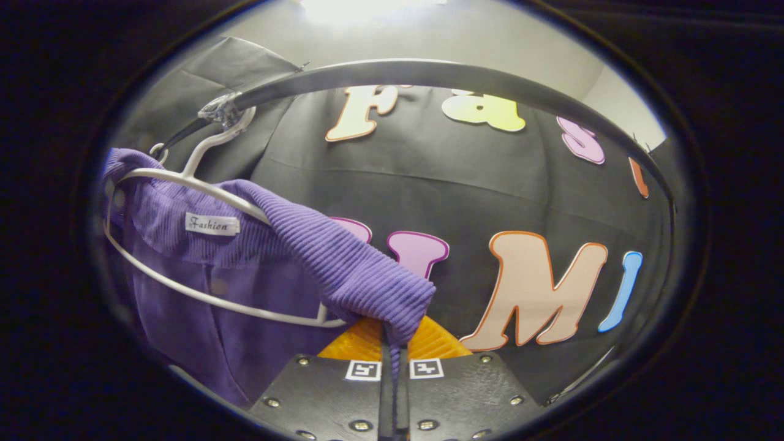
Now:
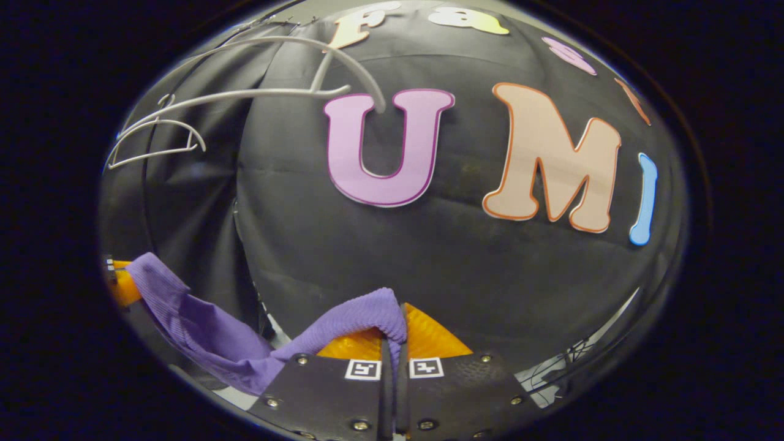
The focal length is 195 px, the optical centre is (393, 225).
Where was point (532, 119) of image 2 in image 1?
[520, 271]
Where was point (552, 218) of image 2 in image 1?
[520, 344]
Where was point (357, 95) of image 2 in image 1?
[353, 223]
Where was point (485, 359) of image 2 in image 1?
on the gripper
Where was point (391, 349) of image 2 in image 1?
on the gripper
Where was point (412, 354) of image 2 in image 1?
on the gripper
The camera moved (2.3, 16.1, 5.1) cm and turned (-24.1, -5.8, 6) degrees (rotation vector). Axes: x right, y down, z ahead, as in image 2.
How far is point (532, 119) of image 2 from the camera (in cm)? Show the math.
Same point in image 1: (520, 271)
Lens distortion: too large to triangulate
Estimated depth ≈ 23.6 cm
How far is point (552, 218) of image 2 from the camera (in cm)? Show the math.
Same point in image 1: (520, 344)
Lens distortion: too large to triangulate
Estimated depth ≈ 30.5 cm
